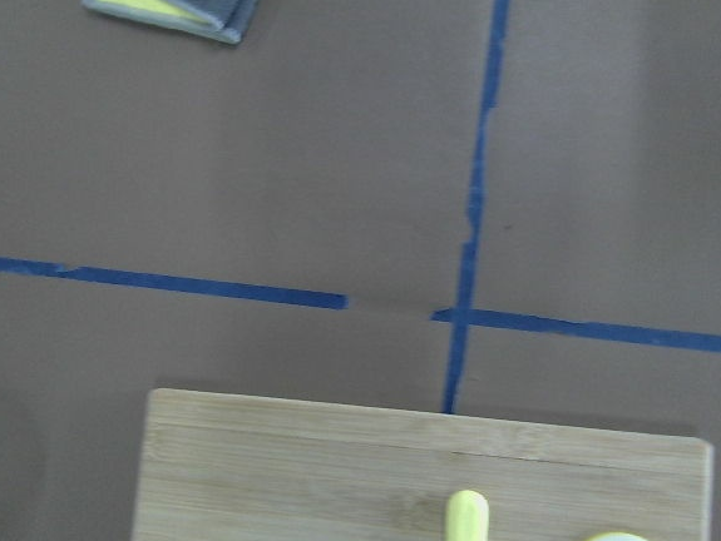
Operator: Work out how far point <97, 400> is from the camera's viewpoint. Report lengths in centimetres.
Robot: Approx. 38.4 centimetres.
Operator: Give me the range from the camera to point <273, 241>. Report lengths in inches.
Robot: Approx. 14.9 inches.
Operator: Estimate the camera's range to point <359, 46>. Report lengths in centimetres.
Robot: Approx. 38.2 centimetres.
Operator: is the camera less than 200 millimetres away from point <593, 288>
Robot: No.
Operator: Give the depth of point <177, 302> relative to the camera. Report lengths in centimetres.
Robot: Approx. 38.3 centimetres.
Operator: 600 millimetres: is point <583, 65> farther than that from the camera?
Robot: No.
